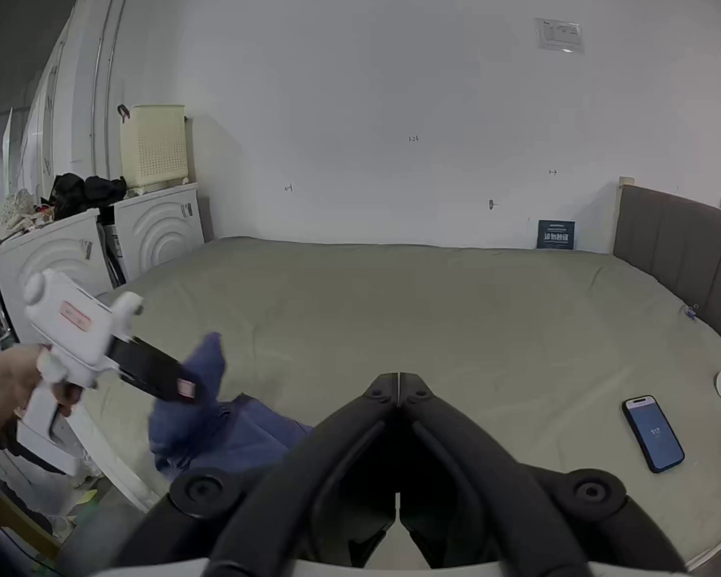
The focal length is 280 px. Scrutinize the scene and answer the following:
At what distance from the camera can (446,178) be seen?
1100mm

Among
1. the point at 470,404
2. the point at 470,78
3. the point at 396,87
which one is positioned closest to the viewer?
the point at 470,404

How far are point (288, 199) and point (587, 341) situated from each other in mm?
1388

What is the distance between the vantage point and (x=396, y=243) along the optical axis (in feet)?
4.234

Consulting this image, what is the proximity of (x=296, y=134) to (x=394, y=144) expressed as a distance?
50.6cm

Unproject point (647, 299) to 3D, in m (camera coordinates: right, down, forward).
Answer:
(0.774, 0.062, 0.496)

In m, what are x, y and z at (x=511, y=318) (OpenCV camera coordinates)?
(0.352, 0.079, 0.599)

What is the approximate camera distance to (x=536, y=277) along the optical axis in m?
0.778

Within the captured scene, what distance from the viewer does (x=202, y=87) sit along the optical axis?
127.9 centimetres

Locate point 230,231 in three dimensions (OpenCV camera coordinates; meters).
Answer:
(-0.813, -0.326, 1.617)

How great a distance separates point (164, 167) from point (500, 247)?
73.03 inches

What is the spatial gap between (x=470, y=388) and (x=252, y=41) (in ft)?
5.938

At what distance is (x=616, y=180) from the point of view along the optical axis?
81.9 cm

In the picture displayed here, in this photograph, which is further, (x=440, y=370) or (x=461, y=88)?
(x=461, y=88)

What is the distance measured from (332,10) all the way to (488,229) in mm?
1315

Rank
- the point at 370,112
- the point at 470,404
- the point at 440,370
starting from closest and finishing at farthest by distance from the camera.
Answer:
the point at 470,404 → the point at 440,370 → the point at 370,112

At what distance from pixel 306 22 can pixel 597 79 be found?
1.415m

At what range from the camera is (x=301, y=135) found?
1223 millimetres

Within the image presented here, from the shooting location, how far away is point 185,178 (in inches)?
57.03

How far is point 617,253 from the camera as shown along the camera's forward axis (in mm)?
822

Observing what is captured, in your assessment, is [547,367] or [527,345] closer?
[547,367]

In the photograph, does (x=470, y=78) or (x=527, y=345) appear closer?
(x=527, y=345)

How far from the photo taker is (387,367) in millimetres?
517
